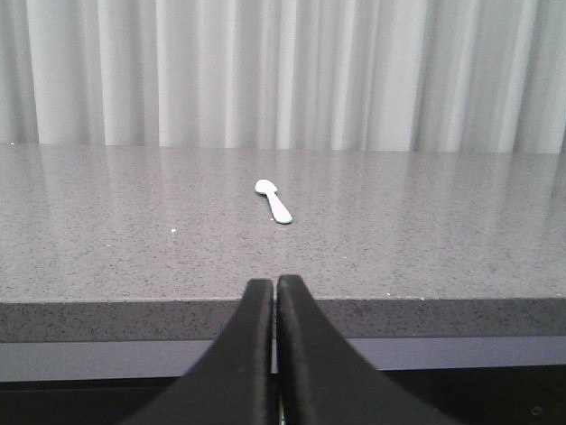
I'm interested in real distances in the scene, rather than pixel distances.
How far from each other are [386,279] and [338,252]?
6.9 cm

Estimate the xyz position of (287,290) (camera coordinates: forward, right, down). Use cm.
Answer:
(10.8, 0.1, 1.9)

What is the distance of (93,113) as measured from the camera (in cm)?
99.6

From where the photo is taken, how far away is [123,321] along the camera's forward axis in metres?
0.389

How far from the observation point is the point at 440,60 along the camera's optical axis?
0.998 meters

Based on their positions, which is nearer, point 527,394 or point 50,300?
point 50,300

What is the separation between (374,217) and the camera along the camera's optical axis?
597 mm

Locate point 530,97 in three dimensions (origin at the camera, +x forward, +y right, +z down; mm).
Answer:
(1062, 576, -268)

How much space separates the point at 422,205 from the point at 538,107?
2.030ft

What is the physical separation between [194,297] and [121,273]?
8.4 centimetres

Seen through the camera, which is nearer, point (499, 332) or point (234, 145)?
point (499, 332)

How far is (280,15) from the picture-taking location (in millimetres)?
928

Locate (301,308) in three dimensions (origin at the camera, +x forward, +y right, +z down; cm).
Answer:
(9.9, 0.4, 2.1)

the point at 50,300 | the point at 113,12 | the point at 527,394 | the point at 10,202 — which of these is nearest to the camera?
the point at 50,300

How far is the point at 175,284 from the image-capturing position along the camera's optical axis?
0.411 meters

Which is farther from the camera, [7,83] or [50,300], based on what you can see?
[7,83]

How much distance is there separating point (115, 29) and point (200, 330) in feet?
2.462

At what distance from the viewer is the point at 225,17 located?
914mm

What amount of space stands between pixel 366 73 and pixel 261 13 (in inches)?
10.44

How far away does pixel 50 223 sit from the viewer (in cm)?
53.7

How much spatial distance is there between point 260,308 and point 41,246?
1.482 ft

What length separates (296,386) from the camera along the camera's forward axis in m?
0.079

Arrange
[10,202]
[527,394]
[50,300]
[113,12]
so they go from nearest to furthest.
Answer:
1. [50,300]
2. [527,394]
3. [10,202]
4. [113,12]
